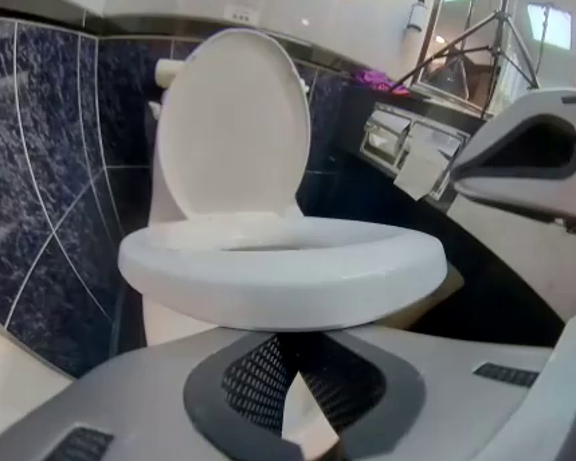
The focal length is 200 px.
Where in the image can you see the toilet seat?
(279,265)

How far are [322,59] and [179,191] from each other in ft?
2.05

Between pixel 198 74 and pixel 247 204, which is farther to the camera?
pixel 247 204

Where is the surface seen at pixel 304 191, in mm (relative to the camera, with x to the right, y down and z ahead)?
(72, -174, 891)

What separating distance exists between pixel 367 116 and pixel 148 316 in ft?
2.47

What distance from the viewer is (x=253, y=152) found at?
45.9 centimetres

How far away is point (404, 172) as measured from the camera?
0.47 m

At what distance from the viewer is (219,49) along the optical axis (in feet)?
1.05

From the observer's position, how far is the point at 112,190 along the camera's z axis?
0.59 metres

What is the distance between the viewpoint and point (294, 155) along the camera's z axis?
0.50 m

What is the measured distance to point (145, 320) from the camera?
286mm

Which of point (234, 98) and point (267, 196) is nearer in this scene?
point (234, 98)

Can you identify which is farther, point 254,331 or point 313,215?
point 313,215

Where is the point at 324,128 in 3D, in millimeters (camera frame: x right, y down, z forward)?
(141, -399, 723)

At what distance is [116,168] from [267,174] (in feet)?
1.79

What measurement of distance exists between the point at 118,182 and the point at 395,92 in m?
1.01

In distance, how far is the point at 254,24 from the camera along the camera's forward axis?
1.370 ft

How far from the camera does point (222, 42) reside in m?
0.31
